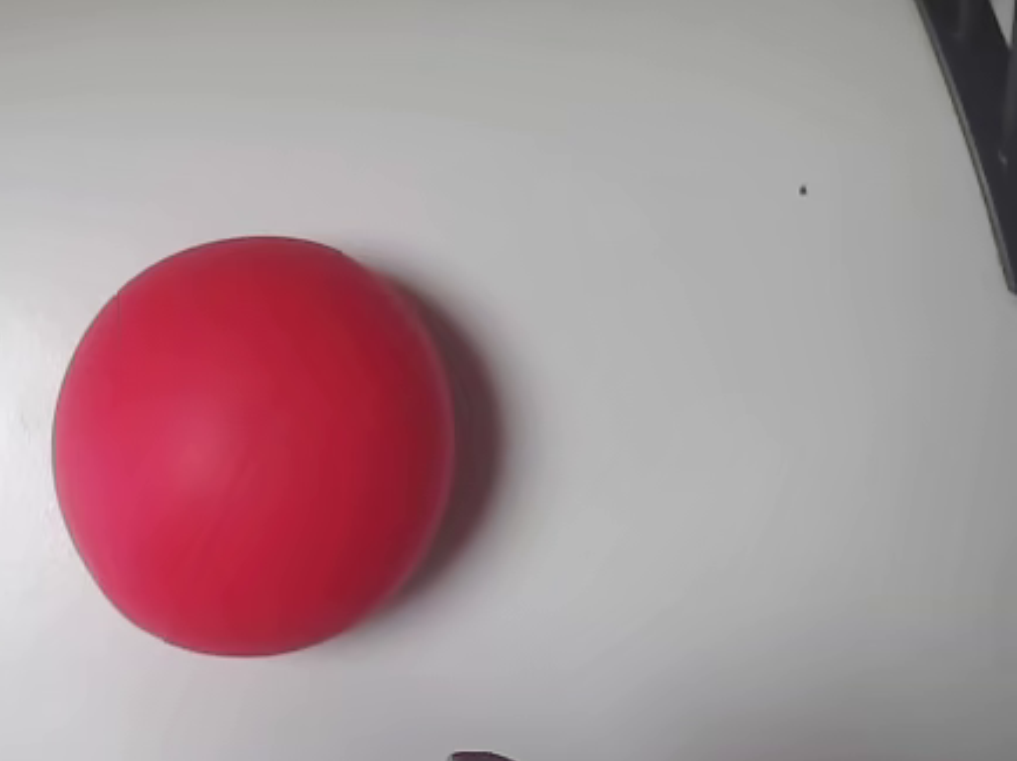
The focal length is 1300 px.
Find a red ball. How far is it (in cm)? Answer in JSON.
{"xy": [254, 429], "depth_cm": 16.1}
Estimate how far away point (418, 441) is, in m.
0.173
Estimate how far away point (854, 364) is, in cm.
21.1
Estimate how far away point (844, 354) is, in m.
0.212
